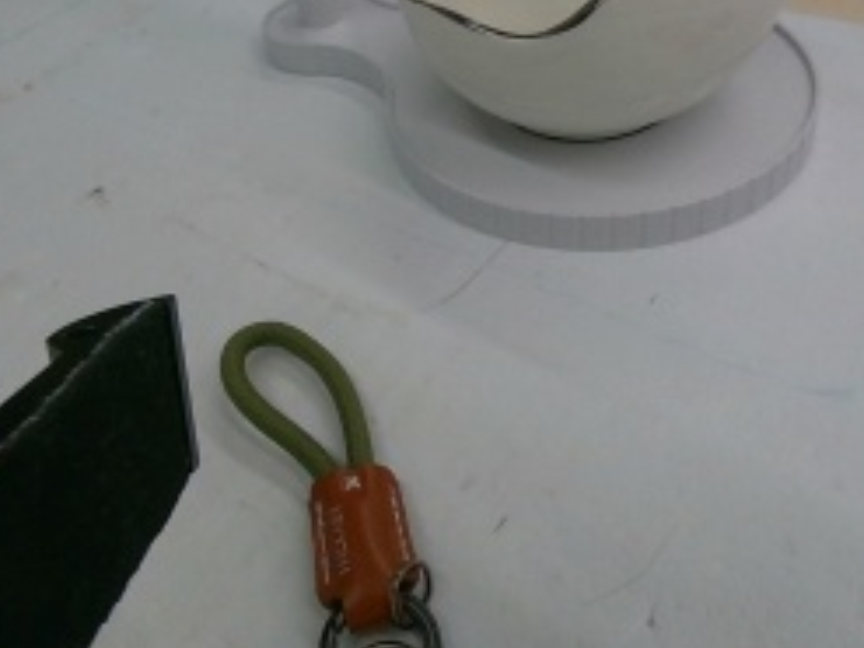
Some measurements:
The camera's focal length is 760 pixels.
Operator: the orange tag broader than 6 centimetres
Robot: No
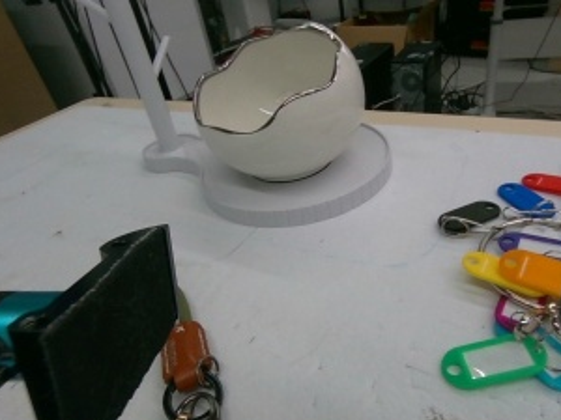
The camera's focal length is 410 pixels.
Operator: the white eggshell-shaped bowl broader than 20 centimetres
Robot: No
